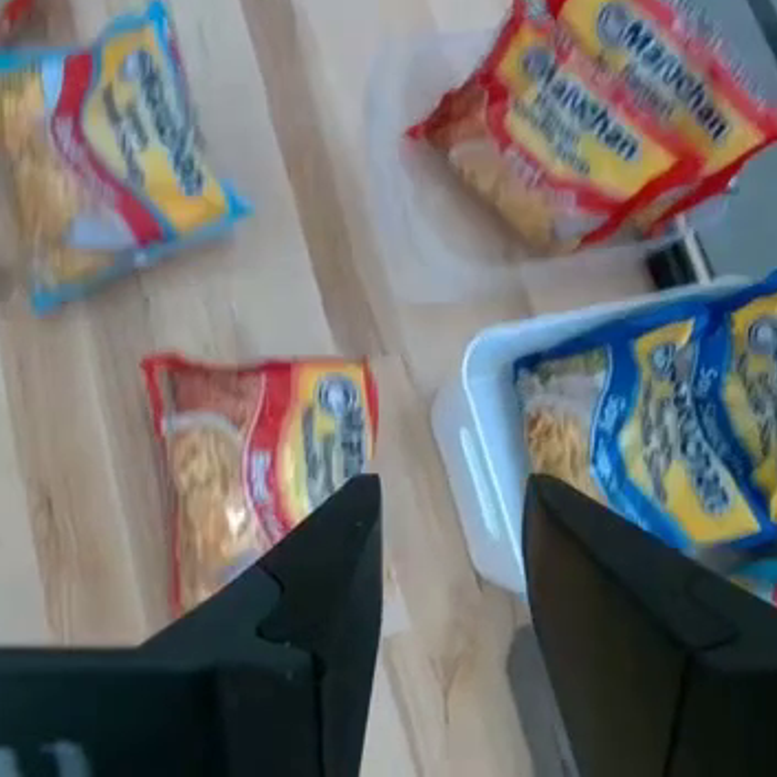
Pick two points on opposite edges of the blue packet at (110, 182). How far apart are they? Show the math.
Actual size: about 12.6 cm
Opposite edges: (56, 50), (145, 266)
Size in the image = sqrt((145 - 56)^2 + (266 - 50)^2) = 234 px
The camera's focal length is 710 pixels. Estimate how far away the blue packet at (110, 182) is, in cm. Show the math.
Depth = focal length * actual size / size in the image = 710 * 12.6 / 234 = 38.2 cm
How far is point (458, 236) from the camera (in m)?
0.456
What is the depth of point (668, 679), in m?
0.061
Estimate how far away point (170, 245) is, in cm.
38.0
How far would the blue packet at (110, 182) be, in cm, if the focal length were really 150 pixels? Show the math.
Depth = focal length * actual size / size in the image = 150 * 12.6 / 234 = 8.1 cm
